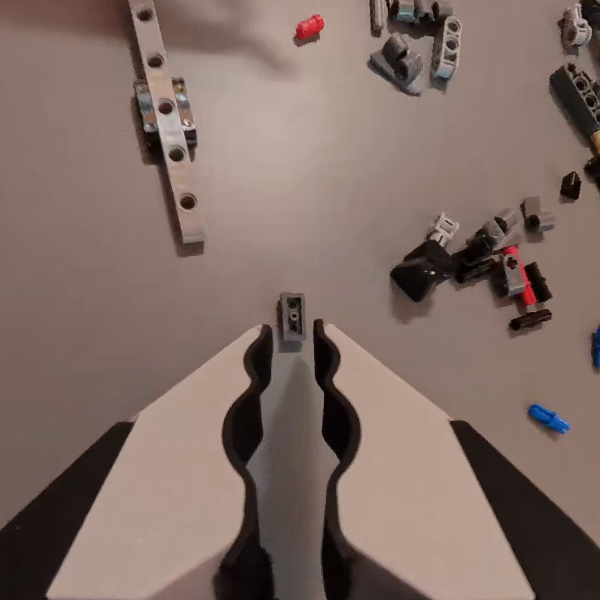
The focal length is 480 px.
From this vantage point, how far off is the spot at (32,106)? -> 16.3 cm
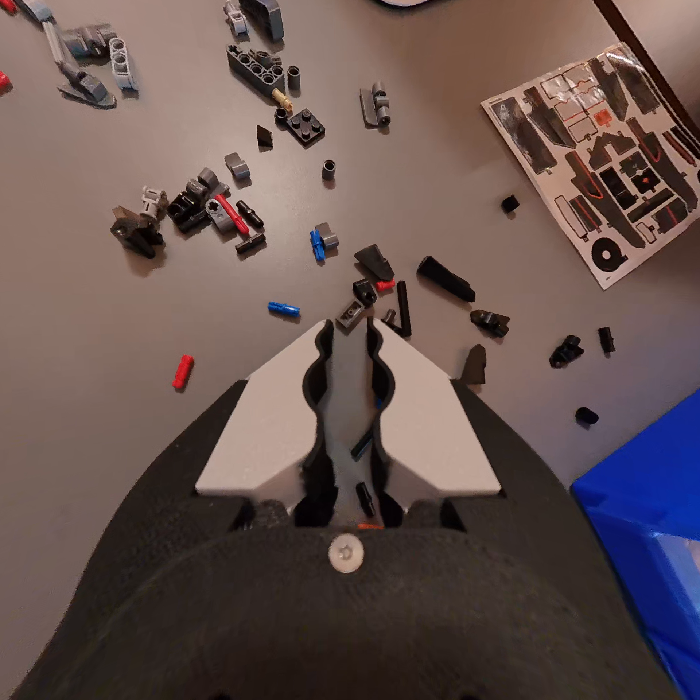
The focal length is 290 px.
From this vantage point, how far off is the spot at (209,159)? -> 15.8 cm
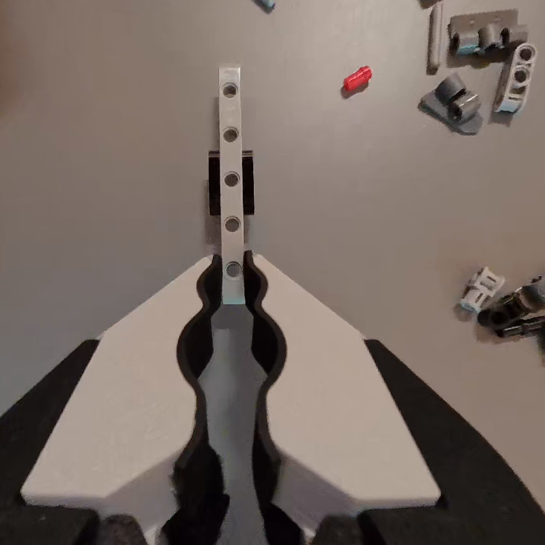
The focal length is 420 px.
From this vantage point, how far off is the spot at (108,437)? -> 6.8 cm
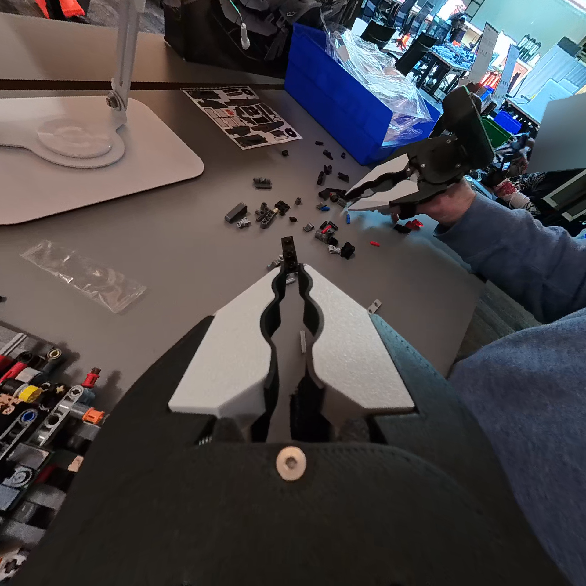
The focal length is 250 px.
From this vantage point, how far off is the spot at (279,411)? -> 21.0 cm
